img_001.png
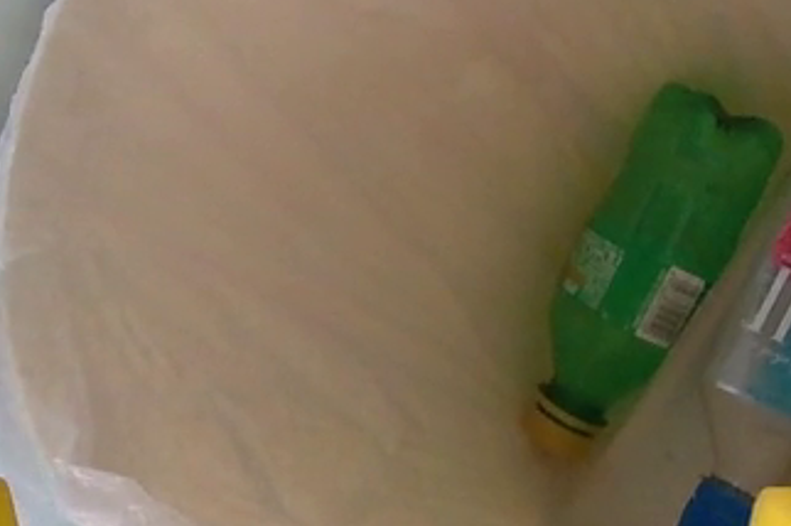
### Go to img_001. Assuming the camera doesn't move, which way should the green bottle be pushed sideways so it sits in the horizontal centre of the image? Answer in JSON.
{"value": "left"}

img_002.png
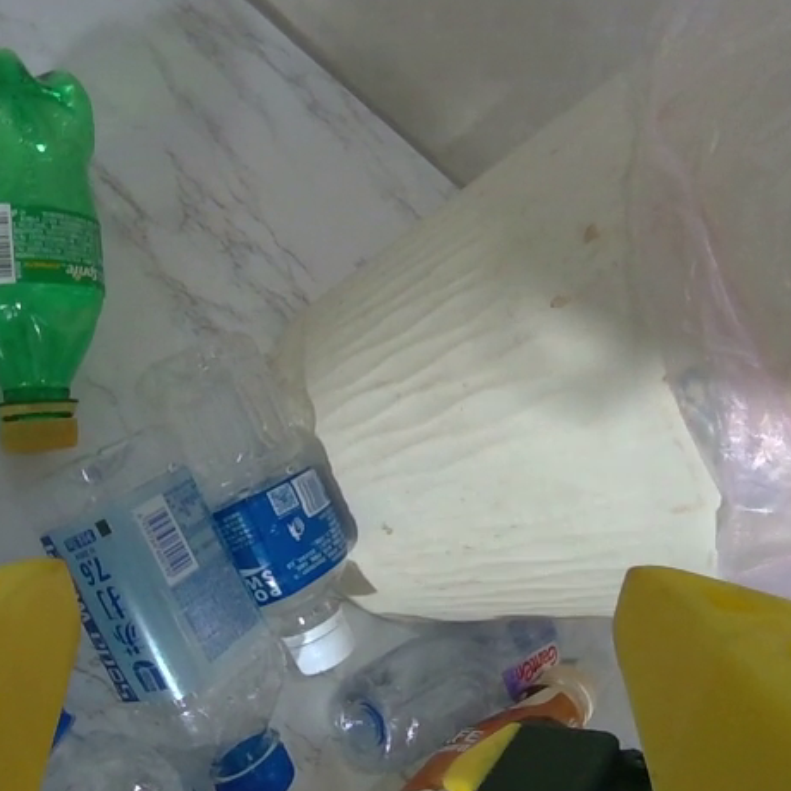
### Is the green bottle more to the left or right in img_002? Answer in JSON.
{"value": "left"}

